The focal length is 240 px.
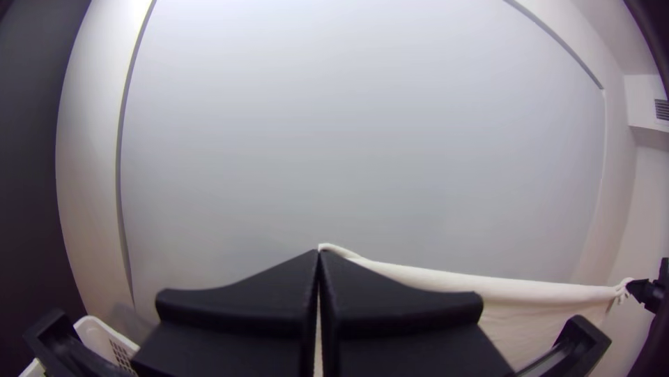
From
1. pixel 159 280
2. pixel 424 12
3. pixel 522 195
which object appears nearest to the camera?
pixel 424 12

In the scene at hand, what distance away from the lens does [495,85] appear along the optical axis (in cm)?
45.4

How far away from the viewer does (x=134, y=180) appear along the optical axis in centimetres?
56.6

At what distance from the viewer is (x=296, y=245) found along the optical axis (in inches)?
21.77

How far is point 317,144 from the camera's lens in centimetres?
51.0

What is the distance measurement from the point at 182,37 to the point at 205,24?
7.9 cm

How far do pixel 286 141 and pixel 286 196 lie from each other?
12.2 centimetres

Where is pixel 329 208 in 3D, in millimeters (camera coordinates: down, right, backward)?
(34, 26, -534)

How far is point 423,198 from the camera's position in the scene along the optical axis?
1.712ft

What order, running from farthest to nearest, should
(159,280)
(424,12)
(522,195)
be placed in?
(159,280) > (522,195) > (424,12)

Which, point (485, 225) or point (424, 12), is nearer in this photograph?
point (424, 12)

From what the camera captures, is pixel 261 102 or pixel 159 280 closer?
pixel 261 102

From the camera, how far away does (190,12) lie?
0.462m

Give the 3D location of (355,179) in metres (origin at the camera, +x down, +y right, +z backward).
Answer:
(-0.029, 0.082, -0.520)

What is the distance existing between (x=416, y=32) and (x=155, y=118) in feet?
2.323

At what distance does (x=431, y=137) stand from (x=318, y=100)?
0.881 feet

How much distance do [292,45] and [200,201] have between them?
1.419ft

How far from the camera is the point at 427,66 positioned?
463 mm

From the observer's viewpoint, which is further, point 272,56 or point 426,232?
point 426,232

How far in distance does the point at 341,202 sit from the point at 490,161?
40.6cm

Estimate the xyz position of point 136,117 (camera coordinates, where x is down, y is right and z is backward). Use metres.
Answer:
(-0.221, -0.533, -0.533)

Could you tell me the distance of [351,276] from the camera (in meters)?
0.067

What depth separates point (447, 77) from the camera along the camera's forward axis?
0.464 metres
